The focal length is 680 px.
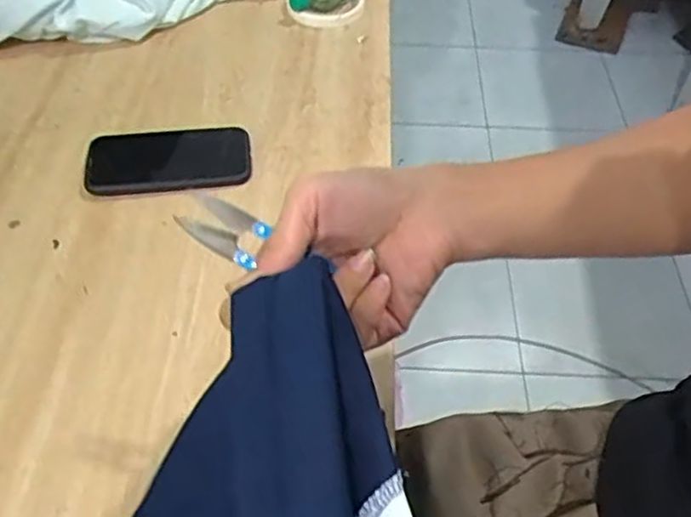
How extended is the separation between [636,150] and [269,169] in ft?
1.151

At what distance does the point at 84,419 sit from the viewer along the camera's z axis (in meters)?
0.489

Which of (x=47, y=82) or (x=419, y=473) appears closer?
(x=419, y=473)

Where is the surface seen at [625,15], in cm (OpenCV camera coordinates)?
(95.5, -83.0, 231.6)

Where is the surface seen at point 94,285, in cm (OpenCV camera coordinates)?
(-20.8, 2.2, 56.2)

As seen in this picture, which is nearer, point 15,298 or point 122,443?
point 122,443

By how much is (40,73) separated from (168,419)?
0.462 m

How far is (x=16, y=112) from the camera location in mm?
724

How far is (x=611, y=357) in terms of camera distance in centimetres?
146.4

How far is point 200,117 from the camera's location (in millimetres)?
697

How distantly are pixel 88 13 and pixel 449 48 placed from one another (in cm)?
167.7

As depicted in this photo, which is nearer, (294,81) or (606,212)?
(606,212)

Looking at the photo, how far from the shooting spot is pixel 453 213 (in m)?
0.388

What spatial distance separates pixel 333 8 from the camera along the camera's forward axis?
0.823 m

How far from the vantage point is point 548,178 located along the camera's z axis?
408mm

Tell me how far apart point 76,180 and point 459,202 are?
0.414m

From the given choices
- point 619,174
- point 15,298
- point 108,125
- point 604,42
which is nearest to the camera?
point 619,174

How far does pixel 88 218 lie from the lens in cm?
61.9

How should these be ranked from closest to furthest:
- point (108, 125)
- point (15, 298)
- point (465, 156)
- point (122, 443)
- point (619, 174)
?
1. point (619, 174)
2. point (122, 443)
3. point (15, 298)
4. point (108, 125)
5. point (465, 156)

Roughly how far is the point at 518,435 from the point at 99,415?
0.306 meters

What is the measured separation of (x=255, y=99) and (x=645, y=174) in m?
0.432

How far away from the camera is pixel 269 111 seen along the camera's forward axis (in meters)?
0.712

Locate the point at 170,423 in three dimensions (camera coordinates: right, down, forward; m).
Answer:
(-0.126, 0.119, 0.489)
